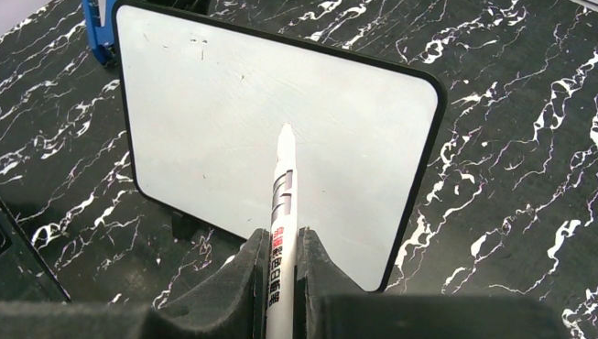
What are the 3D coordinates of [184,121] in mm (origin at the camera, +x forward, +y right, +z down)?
(373, -106, -44)

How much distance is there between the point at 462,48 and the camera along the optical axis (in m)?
0.516

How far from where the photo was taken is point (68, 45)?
62.7 centimetres

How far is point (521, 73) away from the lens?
1.591 ft

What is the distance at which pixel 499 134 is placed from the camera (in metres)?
0.451

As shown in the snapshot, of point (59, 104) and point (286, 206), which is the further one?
point (59, 104)

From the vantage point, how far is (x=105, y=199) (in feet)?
1.596

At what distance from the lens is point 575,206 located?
399 millimetres

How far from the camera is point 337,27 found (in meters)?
0.563

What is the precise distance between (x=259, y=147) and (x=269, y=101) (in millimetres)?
44

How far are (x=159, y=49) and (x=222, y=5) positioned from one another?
11.93 inches

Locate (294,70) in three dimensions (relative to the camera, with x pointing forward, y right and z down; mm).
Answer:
(301, -3, -74)

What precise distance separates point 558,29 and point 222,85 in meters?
0.445

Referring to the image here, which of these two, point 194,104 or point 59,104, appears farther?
point 59,104

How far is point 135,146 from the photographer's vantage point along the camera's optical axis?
0.418 meters

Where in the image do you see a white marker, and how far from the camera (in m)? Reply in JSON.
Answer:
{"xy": [281, 196], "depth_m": 0.154}

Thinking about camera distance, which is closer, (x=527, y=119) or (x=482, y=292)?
(x=482, y=292)

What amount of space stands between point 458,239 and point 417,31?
0.958 ft
